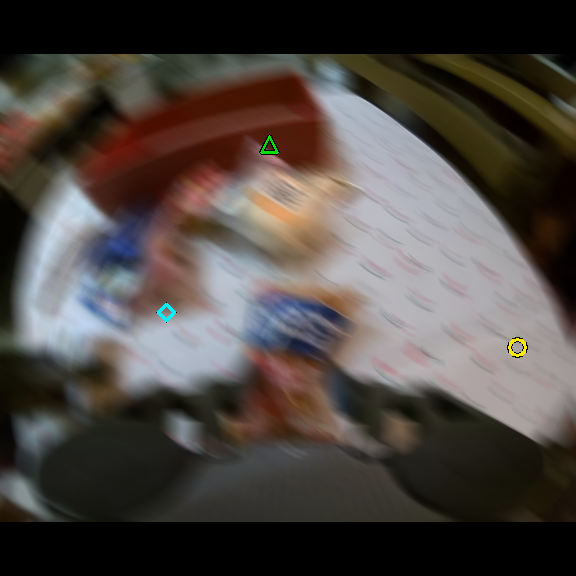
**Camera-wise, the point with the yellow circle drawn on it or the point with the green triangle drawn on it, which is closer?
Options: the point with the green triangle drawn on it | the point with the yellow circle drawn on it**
the point with the yellow circle drawn on it

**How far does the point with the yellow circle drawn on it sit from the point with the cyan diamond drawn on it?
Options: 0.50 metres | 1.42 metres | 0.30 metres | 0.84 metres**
0.30 metres

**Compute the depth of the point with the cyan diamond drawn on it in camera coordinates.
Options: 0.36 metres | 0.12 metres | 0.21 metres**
0.21 metres

